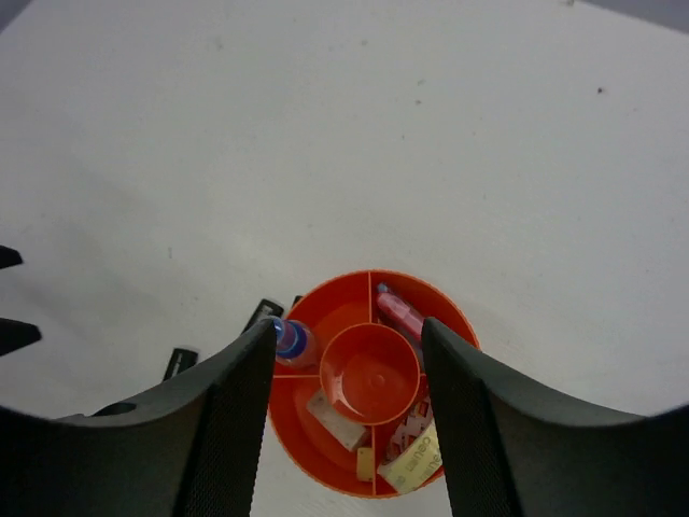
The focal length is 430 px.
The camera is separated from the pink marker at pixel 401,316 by twenty-nine centimetres.
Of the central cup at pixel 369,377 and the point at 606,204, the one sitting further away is the point at 606,204.
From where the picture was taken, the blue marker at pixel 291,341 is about twenty-five centimetres away.
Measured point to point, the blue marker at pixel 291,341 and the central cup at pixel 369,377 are nine centimetres apart.
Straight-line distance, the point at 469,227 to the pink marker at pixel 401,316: sixteen centimetres.
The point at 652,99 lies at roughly forty-three centimetres from the camera.
